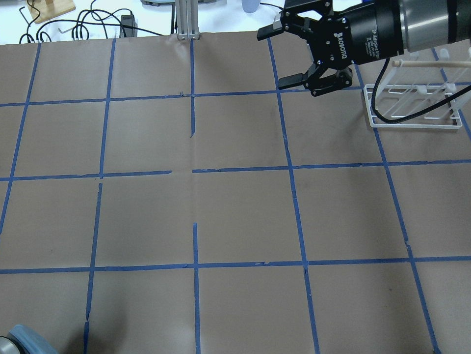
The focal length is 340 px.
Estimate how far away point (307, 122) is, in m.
0.926
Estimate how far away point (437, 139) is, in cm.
88.7
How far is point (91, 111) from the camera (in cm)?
98.3
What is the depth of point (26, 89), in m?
1.031
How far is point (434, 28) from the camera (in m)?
0.385
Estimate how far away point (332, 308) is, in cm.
73.4
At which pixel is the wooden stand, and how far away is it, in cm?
(40, 11), 125.3 cm
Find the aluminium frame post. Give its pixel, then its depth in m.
(187, 11), 0.971 m
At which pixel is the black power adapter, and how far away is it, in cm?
(128, 27), 118.1 cm
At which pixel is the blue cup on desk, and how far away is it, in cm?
(248, 6), 118.7 cm
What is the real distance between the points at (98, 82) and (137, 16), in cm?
36.3
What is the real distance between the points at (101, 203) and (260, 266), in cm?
41.5
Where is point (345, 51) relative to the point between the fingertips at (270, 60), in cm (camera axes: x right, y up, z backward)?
8.7, -0.7, 5.6
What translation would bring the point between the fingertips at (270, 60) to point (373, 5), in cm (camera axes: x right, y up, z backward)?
9.8, 3.0, 10.7
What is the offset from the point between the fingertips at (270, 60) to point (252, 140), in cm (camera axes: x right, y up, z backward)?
4.9, -7.8, -39.3
